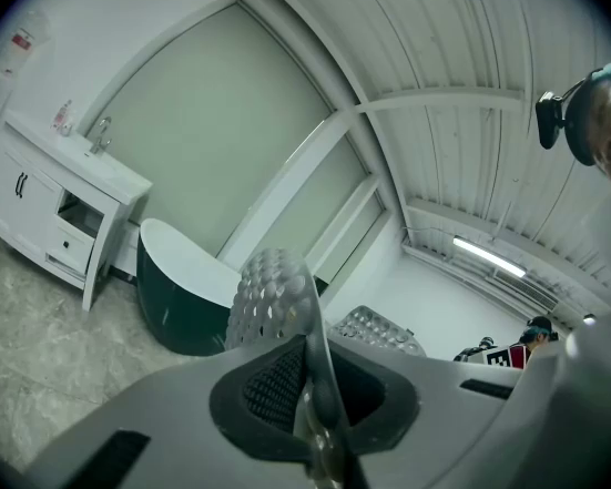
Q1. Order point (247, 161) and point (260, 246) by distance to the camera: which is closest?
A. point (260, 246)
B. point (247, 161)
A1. B

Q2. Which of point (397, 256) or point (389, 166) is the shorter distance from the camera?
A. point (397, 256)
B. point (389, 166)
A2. B

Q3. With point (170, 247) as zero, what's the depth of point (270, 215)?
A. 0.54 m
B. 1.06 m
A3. A

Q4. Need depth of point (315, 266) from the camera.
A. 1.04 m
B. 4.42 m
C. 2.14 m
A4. C

